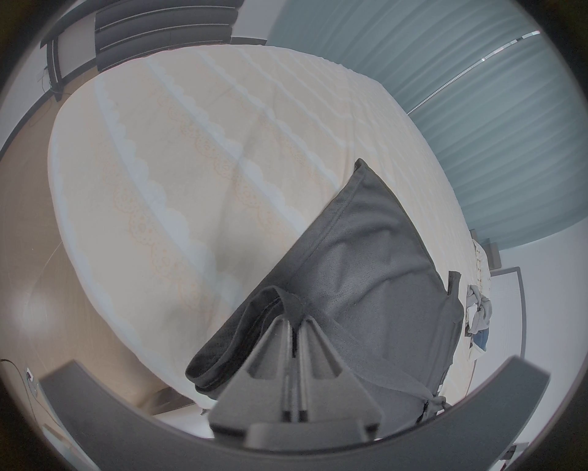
Point (180, 192) — depth?
A) 158 mm B) 101 mm
B)
Need depth of point (186, 301) from the camera.
A) 152 mm B) 50 mm C) 266 mm D) 87 mm
D)
Point (386, 237) — depth?
A) 70 mm B) 114 mm C) 188 mm
C)
What's the 3D distance point (186, 301) to point (386, 237)?
A) 220 mm B) 106 mm C) 456 mm
A)
Please tell me the depth of point (421, 195) as seen from the camera.
A) 329 mm B) 915 mm C) 1524 mm D) 549 mm
A)
From this vantage point, how far off is point (148, 283)?
A) 43 mm B) 79 mm C) 143 mm D) 259 mm
B)
